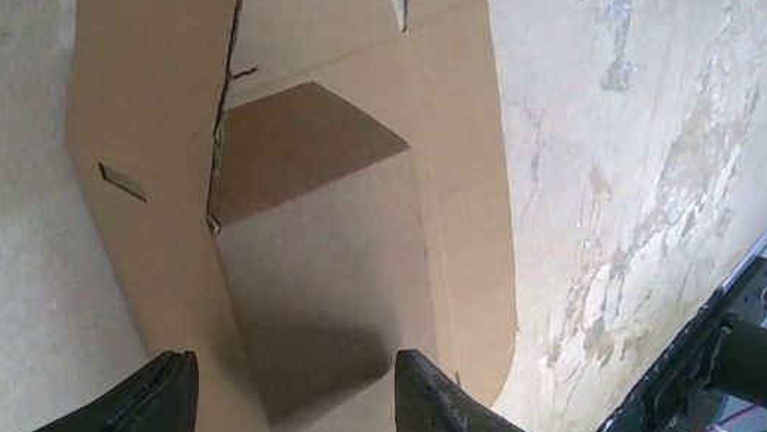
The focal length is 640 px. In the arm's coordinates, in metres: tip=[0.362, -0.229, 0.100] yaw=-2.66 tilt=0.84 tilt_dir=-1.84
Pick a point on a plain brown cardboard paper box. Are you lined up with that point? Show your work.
Plain brown cardboard paper box: pixel (288, 147)
Spot straight below the gripper: (293, 364)
Error right in the picture: about 0.002 m
Error up in the picture: about 0.050 m
Picture right, in the arm's axes = (cos(yaw), sin(yaw)) = (cos(-2.66), sin(-2.66)) = (-0.886, -0.463)
Picture up, in the arm's axes = (-sin(yaw), cos(yaw)) = (0.463, -0.886)
Move = error right * picture right + error up * picture up = 0.002 * (-0.886, -0.463) + 0.050 * (0.463, -0.886) = (0.021, -0.045) m
Target = tip + move = (0.362, -0.229) + (0.021, -0.045) = (0.383, -0.274) m
Length of the move = sqrt(0.021^2 + (-0.045)^2) = 0.050 m
Lined up (within 0.02 m)? 0.050 >= 0.02, so no
